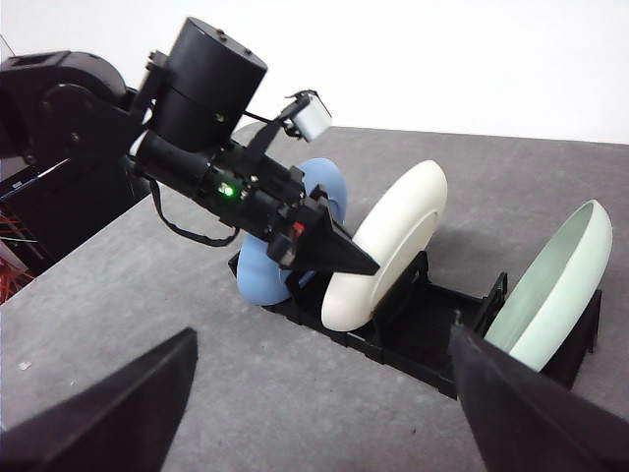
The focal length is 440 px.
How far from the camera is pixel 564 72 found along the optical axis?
646mm

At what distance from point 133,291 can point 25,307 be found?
22.5 centimetres

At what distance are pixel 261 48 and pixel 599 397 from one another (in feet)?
2.90

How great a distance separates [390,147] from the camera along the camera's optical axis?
0.85 metres

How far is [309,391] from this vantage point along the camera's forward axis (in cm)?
48.9

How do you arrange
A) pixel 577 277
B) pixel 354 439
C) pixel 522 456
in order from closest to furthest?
pixel 522 456, pixel 577 277, pixel 354 439

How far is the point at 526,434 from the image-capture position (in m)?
0.09

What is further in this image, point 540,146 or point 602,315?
point 540,146

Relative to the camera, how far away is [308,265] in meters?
0.38

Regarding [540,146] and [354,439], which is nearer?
[354,439]

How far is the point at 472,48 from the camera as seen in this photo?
705 mm

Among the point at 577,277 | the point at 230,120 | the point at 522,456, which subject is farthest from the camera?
the point at 230,120

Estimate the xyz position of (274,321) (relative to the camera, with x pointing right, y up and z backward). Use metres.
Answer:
(-0.064, -0.114, -0.587)

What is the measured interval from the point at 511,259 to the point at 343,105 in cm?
53.1

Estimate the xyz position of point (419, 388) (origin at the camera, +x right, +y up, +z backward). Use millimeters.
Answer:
(98, -158, -456)

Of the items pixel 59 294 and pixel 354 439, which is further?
pixel 59 294

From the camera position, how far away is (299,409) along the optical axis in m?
0.48

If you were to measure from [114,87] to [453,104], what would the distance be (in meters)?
0.62

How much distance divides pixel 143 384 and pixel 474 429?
0.08m

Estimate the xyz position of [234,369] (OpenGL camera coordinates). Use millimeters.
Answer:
(-108, -164, -544)

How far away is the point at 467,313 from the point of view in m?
0.50

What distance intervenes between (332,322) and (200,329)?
0.27m

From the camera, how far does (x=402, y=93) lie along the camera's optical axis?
0.84 m
